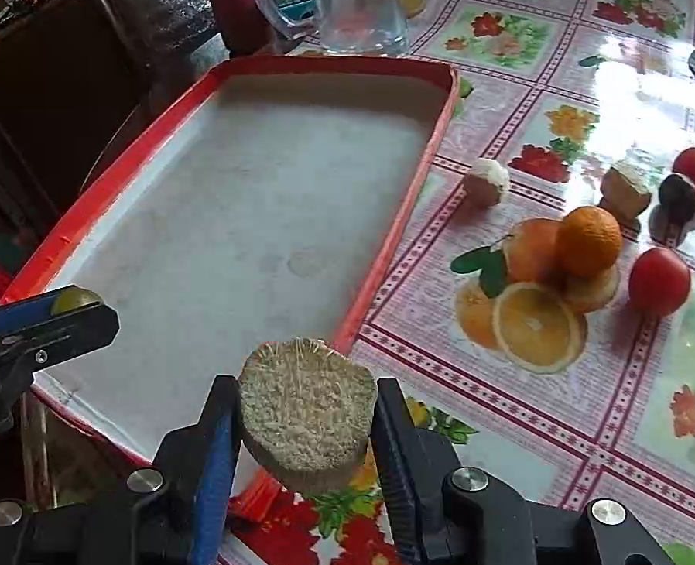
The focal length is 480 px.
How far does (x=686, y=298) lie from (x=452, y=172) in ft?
0.51

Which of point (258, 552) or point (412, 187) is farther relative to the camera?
point (412, 187)

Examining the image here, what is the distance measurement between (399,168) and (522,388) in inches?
6.06

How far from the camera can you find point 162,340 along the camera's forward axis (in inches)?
9.15

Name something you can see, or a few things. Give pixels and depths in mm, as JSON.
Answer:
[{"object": "fruit-print tablecloth", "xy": [677, 416], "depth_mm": 163}, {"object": "dark fruit", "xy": [679, 194], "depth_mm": 214}, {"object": "beige rough-cut fruit chunk", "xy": [306, 412], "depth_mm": 102}]

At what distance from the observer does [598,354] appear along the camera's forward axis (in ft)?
0.62

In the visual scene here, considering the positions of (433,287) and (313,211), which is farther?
(313,211)

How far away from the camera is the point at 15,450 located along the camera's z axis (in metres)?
0.46

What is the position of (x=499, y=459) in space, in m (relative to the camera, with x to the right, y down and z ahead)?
(0.060, 0.069, 0.171)

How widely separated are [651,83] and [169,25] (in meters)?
0.70

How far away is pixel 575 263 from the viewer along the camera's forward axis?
207 mm

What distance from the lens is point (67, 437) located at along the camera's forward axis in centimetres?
20.4

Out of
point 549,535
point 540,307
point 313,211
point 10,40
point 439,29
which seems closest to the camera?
point 549,535

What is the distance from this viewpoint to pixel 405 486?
80 millimetres

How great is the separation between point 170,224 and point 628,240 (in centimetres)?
27.2

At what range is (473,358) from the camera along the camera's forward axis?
0.20 metres

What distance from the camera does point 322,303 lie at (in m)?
0.23

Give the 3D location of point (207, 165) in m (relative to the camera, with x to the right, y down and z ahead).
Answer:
(-0.098, -0.083, 0.322)
